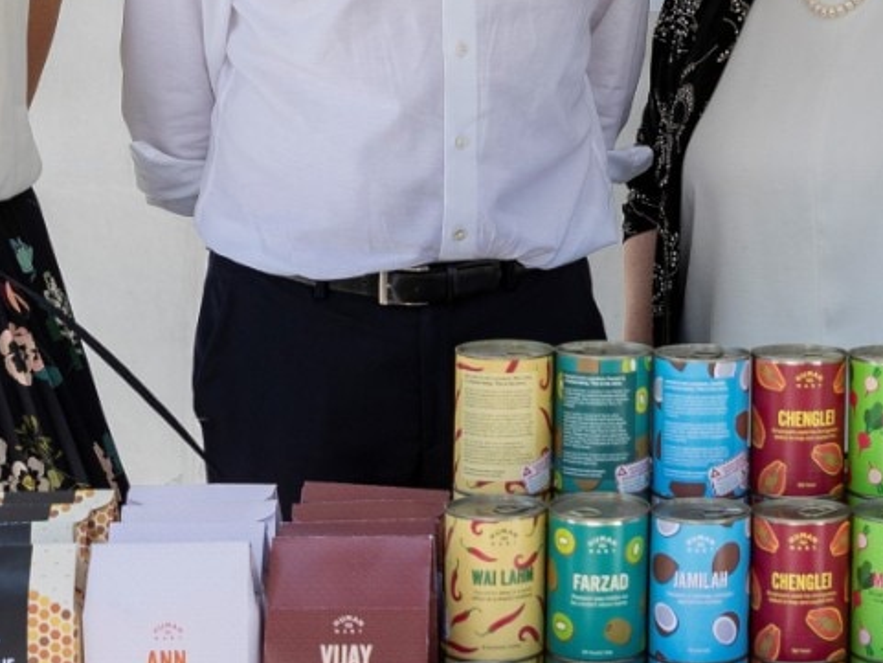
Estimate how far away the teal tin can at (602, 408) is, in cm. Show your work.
Endpoints: (603, 340), (601, 491)
True size ≈ 12.5 cm
Apparent size = √((603 − 601)² + (491 − 340)²) = 151 px
Focal length ≈ 2140 px
Distance from the camera = focal length × true size ÷ apparent size = 2140 × 12.5 ÷ 151 = 177.2 cm
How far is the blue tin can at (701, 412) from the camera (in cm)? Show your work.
Endpoints: (702, 345), (699, 497)
True size ≈ 12.3 cm
Apparent size = √((702 − 699)² + (497 − 345)²) = 152 px
Distance from the camera = focal length × true size ÷ apparent size = 2140 × 12.3 ÷ 152 = 173.2 cm
